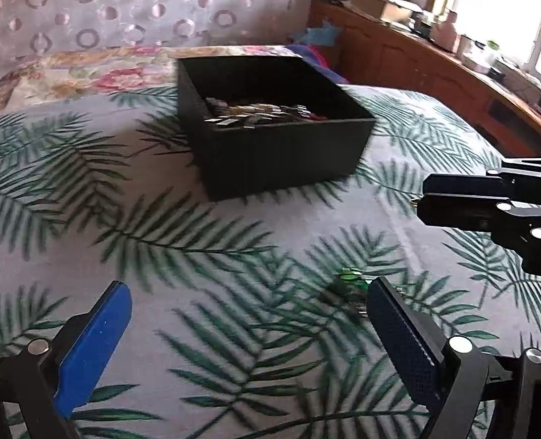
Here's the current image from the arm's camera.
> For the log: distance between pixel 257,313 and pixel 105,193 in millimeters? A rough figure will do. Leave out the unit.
132
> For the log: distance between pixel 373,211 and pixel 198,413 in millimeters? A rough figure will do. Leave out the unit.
182
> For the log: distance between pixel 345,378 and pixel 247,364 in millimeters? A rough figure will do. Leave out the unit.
51
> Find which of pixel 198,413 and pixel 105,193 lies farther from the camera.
pixel 105,193
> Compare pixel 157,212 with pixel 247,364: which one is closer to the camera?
pixel 247,364
